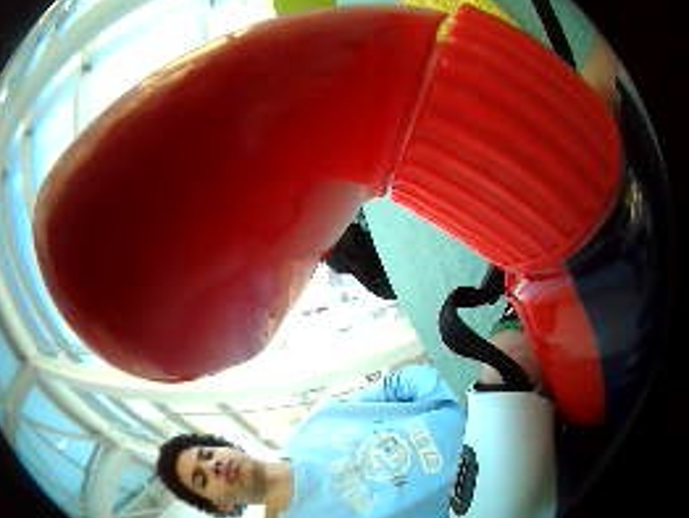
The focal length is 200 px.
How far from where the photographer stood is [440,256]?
283 mm

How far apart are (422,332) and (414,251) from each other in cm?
15.8

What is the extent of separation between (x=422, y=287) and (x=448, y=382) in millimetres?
177

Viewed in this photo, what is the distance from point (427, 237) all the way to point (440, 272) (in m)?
0.056

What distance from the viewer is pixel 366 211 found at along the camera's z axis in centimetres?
51.2

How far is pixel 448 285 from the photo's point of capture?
0.278 meters

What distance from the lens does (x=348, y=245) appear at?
792 millimetres

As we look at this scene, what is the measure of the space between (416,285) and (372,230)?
0.201 meters

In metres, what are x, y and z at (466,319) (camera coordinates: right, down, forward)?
(0.168, 0.083, 0.251)

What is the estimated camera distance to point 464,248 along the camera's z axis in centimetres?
23.8

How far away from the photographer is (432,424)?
1.149 feet

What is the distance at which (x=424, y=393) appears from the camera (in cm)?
41.1

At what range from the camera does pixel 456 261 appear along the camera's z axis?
25.5 cm

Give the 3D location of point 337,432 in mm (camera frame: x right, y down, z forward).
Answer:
(-7, 432, 410)

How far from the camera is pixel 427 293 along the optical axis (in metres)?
0.333

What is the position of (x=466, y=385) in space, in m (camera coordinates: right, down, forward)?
(0.197, 0.200, 0.265)
